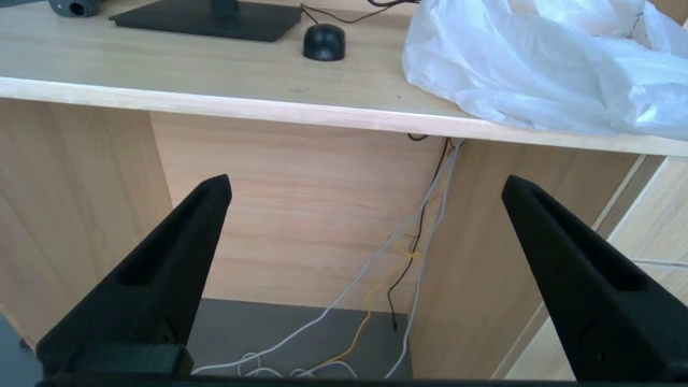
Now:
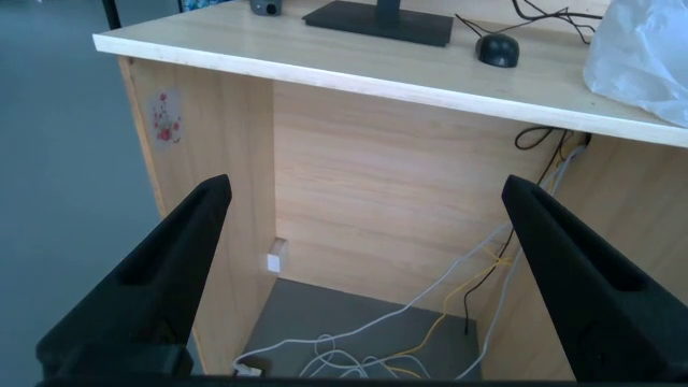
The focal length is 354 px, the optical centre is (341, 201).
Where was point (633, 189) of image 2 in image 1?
[505, 176]
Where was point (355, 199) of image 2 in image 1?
[258, 207]
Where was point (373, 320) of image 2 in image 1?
[299, 329]
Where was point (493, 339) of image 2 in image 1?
[418, 333]
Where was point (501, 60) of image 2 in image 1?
[322, 53]
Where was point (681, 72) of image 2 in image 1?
[472, 57]
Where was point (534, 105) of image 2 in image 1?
[328, 105]
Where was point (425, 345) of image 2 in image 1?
[353, 348]
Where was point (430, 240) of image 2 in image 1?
[344, 241]
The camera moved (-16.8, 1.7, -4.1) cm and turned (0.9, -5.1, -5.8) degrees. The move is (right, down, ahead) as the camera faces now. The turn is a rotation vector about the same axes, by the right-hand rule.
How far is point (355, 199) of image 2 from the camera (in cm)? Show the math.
In image 1: (258, 207)
Lens distortion: small
Corrected for the turn = (258, 207) rotated by (-0.9, 5.1, 5.8) degrees = (290, 206)
Shift in x = 290 − 355 = -65 px
Pixels from centre = 290 − 341 = -51 px
Depth = (focal length × move right − pixels from centre × move ahead) / shift = (354 × (-16.8) − (-51) × (-4.1)) / (-65) = (-5947.2 − 209.1) / (-65) = -6156.3 / (-65) = 94.7 cm
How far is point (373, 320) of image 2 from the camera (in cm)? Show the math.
In image 1: (299, 329)
Lens distortion: small
Corrected for the turn = (299, 329) rotated by (-0.9, 5.1, 5.8) degrees = (318, 331)
Shift in x = 318 − 373 = -55 px
Pixels from centre = 318 − 341 = -23 px
Depth = (focal length × move right − pixels from centre × move ahead) / shift = (354 × (-16.8) − (-23) × (-4.1)) / (-55) = (-5947.2 − 94.3) / (-55) = -6041.5 / (-55) = 109.8 cm
